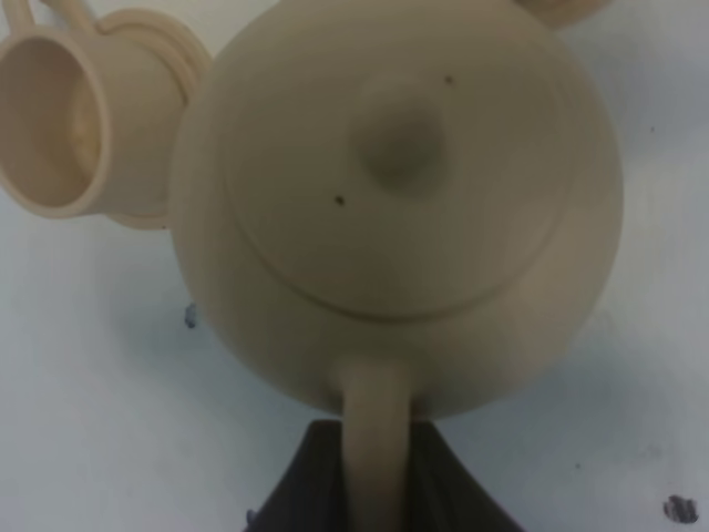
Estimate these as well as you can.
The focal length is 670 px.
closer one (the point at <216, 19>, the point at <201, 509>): the point at <216, 19>
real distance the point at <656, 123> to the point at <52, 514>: 320 mm
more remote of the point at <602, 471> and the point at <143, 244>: the point at <143, 244>
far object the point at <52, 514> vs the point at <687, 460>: the point at <52, 514>
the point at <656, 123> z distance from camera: 167 mm
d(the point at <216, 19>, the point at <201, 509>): 192 mm
